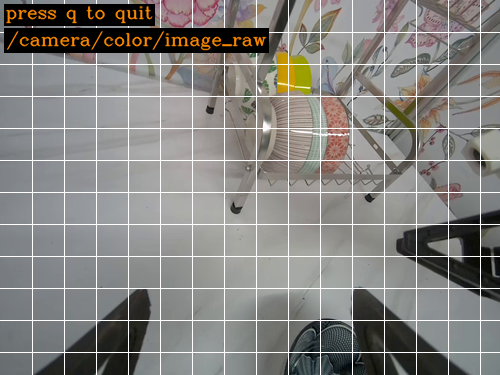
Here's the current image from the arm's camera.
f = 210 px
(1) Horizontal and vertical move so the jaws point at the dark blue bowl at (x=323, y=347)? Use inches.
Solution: right by 3.0, down by 5.9
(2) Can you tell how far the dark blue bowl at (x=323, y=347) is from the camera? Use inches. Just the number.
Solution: 8.5
